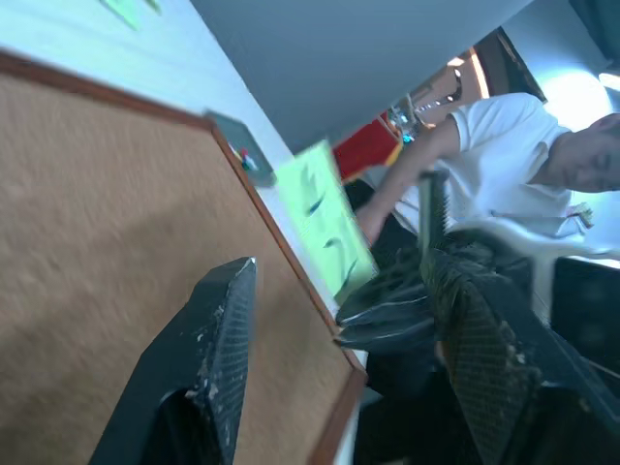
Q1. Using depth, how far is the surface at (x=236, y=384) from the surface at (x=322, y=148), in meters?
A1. The distance is about 0.165 m.

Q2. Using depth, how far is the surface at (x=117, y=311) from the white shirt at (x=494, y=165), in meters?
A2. The distance is about 0.950 m.

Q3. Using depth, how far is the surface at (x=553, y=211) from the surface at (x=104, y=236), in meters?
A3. The distance is about 1.040 m.

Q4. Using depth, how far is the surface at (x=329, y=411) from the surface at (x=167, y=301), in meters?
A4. The distance is about 0.154 m.

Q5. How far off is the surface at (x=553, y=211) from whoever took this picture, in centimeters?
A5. Somewhere near 94.5 cm.

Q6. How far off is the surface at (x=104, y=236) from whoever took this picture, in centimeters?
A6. About 19.0 cm from the camera.

